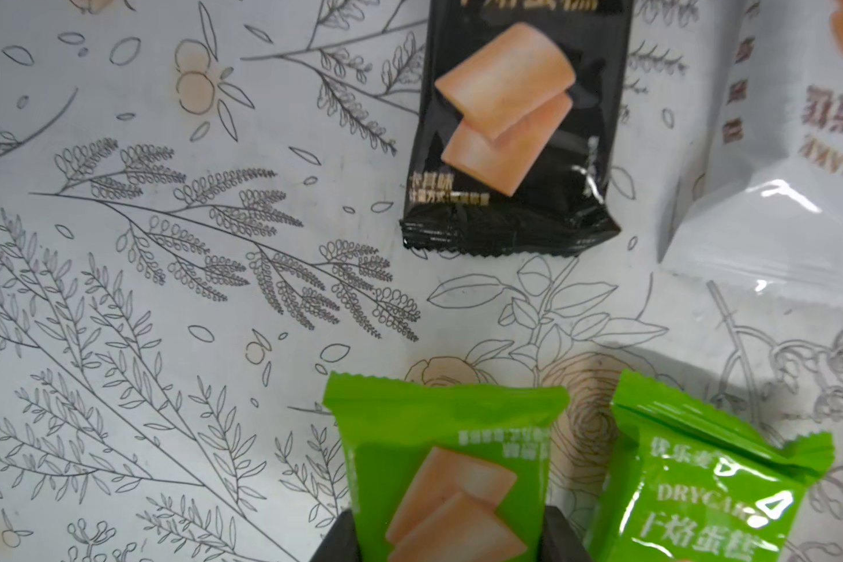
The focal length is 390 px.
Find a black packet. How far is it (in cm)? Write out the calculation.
Location: (553, 218)
Edge pixels: (420, 96), (619, 109)
Apparent size = sqrt((619 - 420)^2 + (109 - 96)^2) = 199 px
Physical size ≈ 4.3 cm
Distance = focal length * physical size / apparent size = 390 * 4.3 / 199 = 8.4 cm
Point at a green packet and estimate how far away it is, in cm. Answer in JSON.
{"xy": [703, 493], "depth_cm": 9.5}
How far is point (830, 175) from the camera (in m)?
0.082
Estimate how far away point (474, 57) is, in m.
0.084
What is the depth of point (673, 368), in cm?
10.5
